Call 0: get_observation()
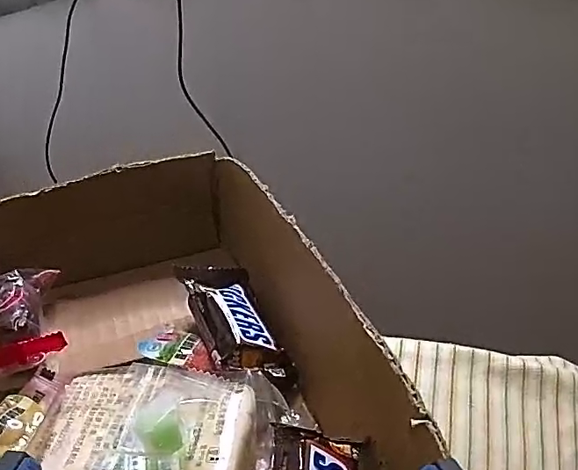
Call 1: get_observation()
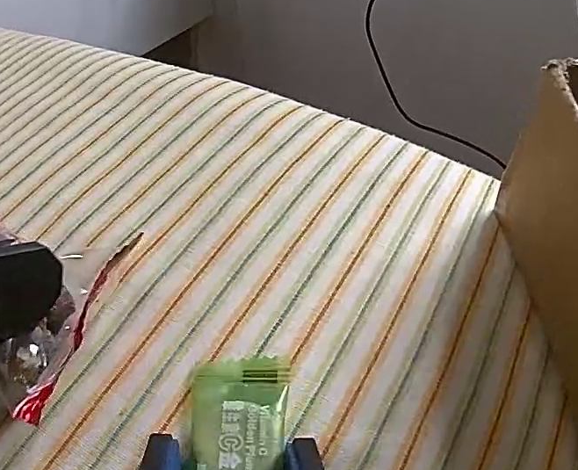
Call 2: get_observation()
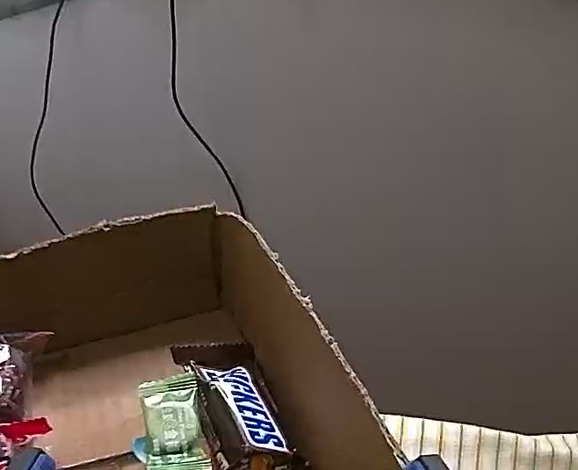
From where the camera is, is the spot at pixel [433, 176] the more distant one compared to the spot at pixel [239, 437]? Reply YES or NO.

YES.

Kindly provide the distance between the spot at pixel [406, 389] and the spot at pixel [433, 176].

About 11.6 inches.

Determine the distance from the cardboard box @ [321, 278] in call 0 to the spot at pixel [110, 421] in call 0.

About 3.9 inches.

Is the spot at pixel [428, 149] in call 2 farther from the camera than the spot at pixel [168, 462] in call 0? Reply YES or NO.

YES.

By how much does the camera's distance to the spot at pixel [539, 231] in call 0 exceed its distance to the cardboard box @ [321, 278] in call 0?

About 12.7 inches.

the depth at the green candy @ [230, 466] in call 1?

About 4.4 inches.

